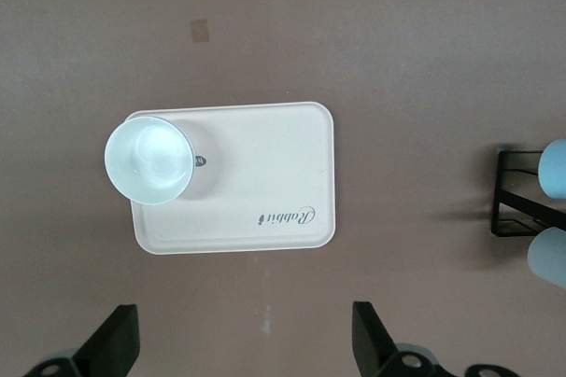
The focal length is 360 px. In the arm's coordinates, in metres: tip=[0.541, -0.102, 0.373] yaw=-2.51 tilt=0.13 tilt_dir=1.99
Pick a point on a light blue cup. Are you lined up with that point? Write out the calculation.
Light blue cup: pixel (149, 154)
Where the gripper would land: (270, 159)
Offset right in the picture: about -0.172 m
Offset up in the picture: about 0.013 m
Picture right, in the arm's axes = (cos(yaw), sin(yaw)) = (cos(-2.51), sin(-2.51)) = (-0.807, -0.590)
Picture up, in the arm's axes = (-sin(yaw), cos(yaw)) = (0.590, -0.807)
Move = offset right * picture right + offset up * picture up = -0.172 * (-0.807, -0.590) + 0.013 * (0.590, -0.807) = (0.146, 0.091) m
Target = tip + move = (0.541, -0.102) + (0.146, 0.091) = (0.687, -0.011) m
Length of the move = sqrt(0.146^2 + 0.091^2) = 0.172 m
Lined up (within 0.02 m)? 0.172 >= 0.02, so no
